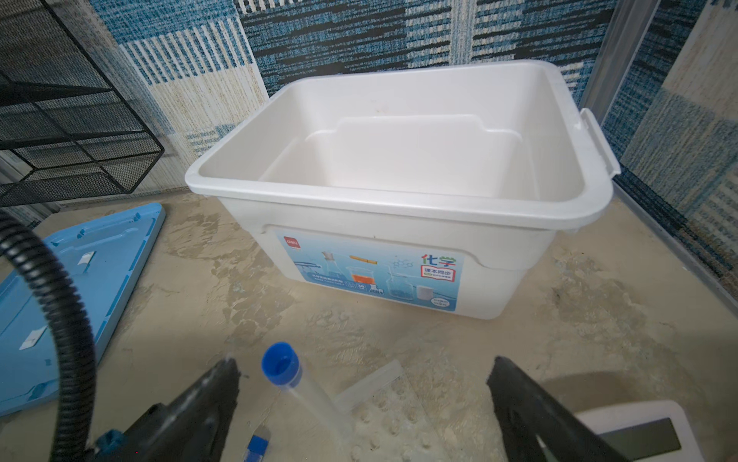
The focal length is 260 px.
Tell me the distance from the viewpoint to the test tube at (x=285, y=372).
(a) 8 centimetres (b) 4 centimetres (c) 6 centimetres (d) 12 centimetres
d
For my lab report, what is the width of the white bin?
(a) 49 centimetres (b) 29 centimetres (c) 83 centimetres
b
